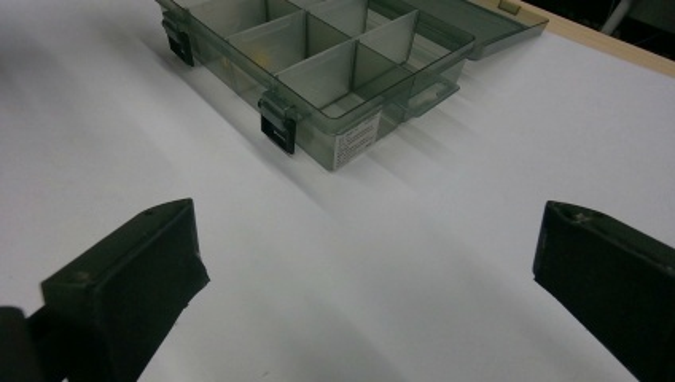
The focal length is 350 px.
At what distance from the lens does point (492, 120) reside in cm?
23.8

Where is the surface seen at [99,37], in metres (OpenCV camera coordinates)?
(-0.190, -0.123, 0.276)

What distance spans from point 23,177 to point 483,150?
268mm

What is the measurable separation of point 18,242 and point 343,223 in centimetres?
15.7

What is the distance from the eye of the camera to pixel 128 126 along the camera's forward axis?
217mm

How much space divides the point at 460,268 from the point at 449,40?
0.158 m

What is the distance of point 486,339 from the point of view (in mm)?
149

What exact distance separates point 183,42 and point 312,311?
0.202 meters

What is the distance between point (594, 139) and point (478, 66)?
101 millimetres

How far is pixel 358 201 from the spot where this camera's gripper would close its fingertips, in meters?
0.078

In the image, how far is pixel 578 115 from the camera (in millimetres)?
246

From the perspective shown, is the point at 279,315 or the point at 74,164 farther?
the point at 74,164

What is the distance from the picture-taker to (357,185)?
19.7 centimetres

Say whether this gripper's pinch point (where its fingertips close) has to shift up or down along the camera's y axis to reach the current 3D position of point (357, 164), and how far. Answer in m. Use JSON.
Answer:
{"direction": "up", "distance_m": 0.022}

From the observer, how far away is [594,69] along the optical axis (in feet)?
0.929

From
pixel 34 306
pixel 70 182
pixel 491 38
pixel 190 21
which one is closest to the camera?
pixel 34 306

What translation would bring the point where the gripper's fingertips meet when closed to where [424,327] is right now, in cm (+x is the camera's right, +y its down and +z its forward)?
(3.0, 5.3, 3.9)

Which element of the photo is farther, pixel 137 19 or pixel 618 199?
pixel 137 19

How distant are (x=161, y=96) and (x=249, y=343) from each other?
0.178 m

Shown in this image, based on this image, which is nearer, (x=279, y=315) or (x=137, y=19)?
(x=279, y=315)

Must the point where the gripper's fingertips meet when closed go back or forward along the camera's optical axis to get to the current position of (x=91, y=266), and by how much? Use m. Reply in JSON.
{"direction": "back", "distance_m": 0.053}

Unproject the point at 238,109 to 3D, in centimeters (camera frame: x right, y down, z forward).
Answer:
(-6.6, -5.4, 23.1)

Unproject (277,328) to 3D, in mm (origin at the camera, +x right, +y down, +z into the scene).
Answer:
(-25, 59, 148)

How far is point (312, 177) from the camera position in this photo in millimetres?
199

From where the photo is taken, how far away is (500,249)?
0.177 metres

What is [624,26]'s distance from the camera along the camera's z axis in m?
1.355

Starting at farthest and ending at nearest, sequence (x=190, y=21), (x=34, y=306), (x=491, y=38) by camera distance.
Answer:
1. (x=491, y=38)
2. (x=190, y=21)
3. (x=34, y=306)
